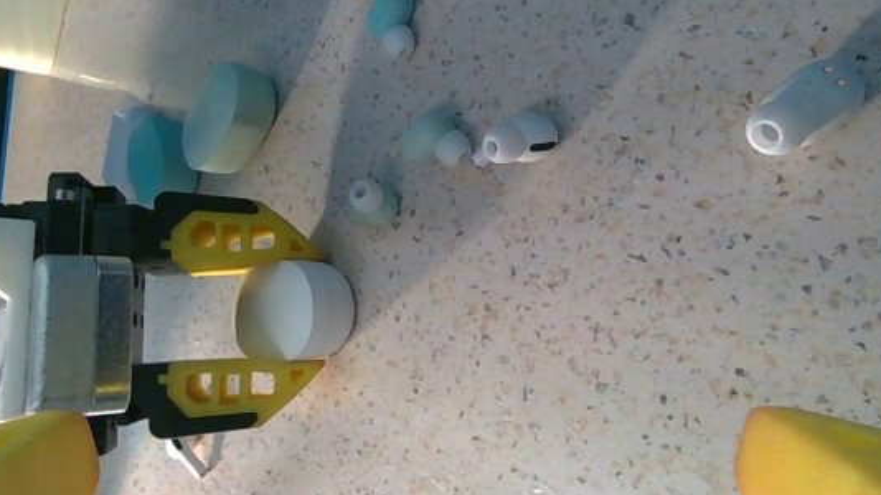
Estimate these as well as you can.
For the green case near 230,119 to get to the short white tube, it must be dragged across the image to the right.
With the short white tube as reference, camera depth of the green case near 230,119: farther.
The short white tube is placed, relative to the blue case near 147,150, to the right in this shot.
toward the blue case near 147,150, the camera-relative depth direction for the short white tube: farther
